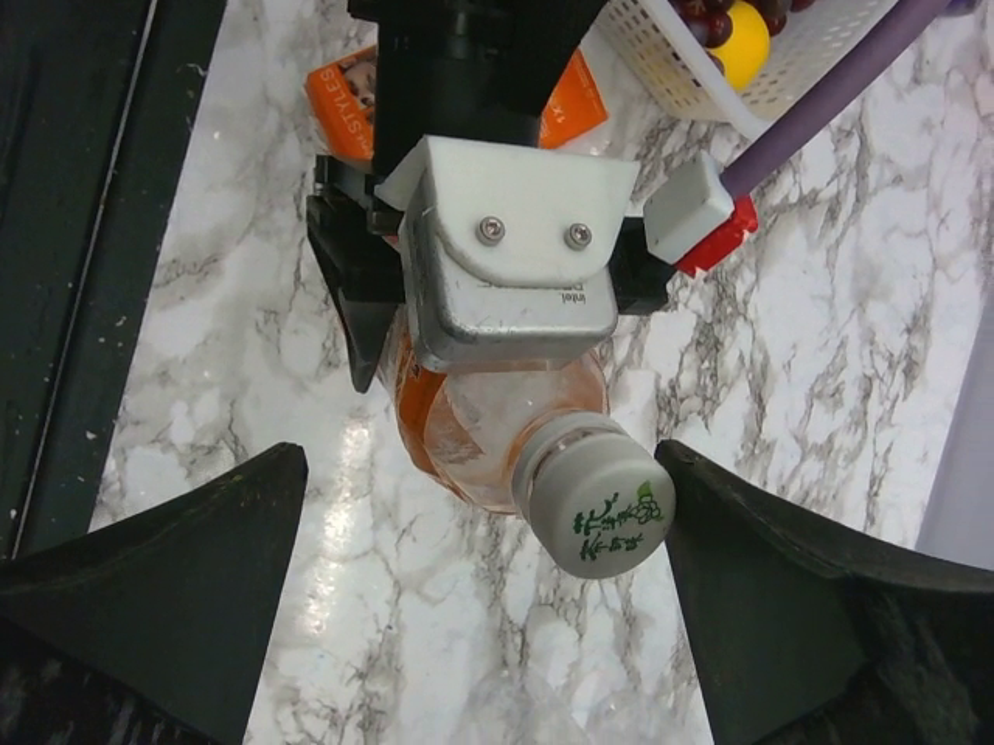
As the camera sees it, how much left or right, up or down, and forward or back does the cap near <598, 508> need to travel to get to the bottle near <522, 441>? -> Left 0.015 m / up 0.012 m / forward 0.017 m
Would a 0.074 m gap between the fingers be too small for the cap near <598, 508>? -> No
